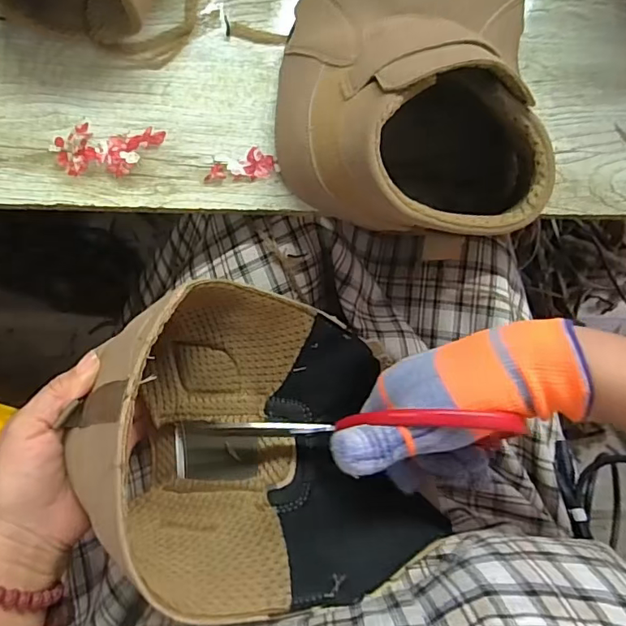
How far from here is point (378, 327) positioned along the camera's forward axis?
39.7 cm

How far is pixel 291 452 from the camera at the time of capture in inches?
13.07

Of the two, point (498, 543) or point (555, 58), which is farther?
point (555, 58)

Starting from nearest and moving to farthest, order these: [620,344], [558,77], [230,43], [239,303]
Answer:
1. [620,344]
2. [239,303]
3. [230,43]
4. [558,77]

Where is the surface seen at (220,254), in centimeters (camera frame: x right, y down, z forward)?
(-7.0, -4.5, 36.8)

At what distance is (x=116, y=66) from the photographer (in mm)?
327

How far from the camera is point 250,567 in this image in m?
0.277

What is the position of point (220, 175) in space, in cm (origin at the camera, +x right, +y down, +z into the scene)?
(-6.4, -9.5, 33.5)

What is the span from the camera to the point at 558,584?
0.230 m

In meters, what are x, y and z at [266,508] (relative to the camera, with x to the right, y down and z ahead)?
(-0.030, 0.115, 0.313)

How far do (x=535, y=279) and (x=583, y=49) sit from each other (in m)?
0.536

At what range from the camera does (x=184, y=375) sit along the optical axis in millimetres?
336

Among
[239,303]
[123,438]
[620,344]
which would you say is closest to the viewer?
[123,438]

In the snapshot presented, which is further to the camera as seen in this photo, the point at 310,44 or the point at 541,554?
the point at 310,44

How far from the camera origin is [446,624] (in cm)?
20.7

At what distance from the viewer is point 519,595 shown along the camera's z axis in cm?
21.7

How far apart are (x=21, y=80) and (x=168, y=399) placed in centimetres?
23.7

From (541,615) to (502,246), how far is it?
0.291 meters

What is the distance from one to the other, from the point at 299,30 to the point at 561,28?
195 mm

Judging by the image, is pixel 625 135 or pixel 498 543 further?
pixel 625 135

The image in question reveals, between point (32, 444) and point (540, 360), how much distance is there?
27.6 cm

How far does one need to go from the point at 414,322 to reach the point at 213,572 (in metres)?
0.246

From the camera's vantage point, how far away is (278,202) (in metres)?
0.340
